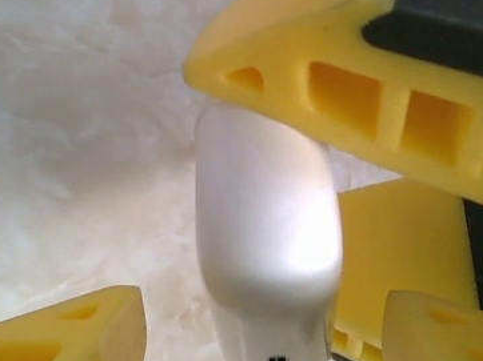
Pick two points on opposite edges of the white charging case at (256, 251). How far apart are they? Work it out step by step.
Actual size: about 1.9 cm
Endpoints: (198, 251), (342, 251)
Apparent size = 342 - 198 = 144 px
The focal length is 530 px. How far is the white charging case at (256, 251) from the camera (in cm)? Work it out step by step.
Distance from the camera = focal length * actual size / apparent size = 530 * 1.9 / 144 = 7.0 cm
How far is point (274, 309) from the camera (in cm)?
6.8
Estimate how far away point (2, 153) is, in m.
0.218
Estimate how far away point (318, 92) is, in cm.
7.2
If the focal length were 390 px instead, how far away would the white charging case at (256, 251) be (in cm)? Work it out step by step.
Distance from the camera = focal length * actual size / apparent size = 390 * 1.9 / 144 = 5.1 cm
